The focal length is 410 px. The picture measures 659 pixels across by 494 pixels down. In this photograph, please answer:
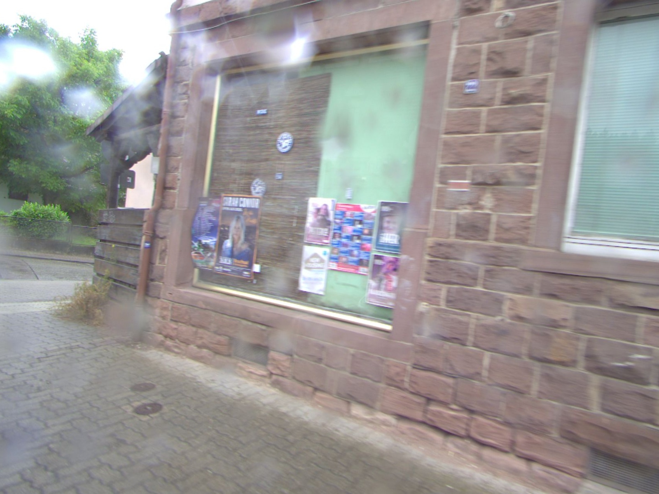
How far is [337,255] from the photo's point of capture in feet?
12.3

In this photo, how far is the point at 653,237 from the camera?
8.12 ft

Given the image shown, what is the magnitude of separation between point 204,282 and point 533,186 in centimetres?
359

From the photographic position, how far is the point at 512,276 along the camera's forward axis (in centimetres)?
267

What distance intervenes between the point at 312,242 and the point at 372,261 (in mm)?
679

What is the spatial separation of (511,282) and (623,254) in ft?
2.38

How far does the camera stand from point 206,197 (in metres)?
4.66

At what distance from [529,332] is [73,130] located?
24.7 m

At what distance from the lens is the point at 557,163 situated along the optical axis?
261 centimetres

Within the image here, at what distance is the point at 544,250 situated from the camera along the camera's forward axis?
2600mm

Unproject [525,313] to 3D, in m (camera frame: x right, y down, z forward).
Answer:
(1.29, 0.42, 2.60)

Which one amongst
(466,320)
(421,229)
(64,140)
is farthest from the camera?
(64,140)

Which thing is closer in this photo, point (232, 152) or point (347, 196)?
point (347, 196)

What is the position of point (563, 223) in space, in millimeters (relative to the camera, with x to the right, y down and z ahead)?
(1526, -149, 2568)

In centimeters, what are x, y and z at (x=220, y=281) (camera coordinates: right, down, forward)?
(-124, 39, 469)

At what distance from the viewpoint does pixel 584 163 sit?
2715 millimetres

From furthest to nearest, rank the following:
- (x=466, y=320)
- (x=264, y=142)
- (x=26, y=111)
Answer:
(x=26, y=111) → (x=264, y=142) → (x=466, y=320)

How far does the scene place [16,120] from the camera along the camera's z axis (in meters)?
20.0

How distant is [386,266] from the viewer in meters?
3.43

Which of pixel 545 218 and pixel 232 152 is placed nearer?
pixel 545 218

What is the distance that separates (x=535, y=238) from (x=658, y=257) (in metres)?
0.72

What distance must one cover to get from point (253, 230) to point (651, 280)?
11.1 ft

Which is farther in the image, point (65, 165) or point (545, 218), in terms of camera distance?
point (65, 165)
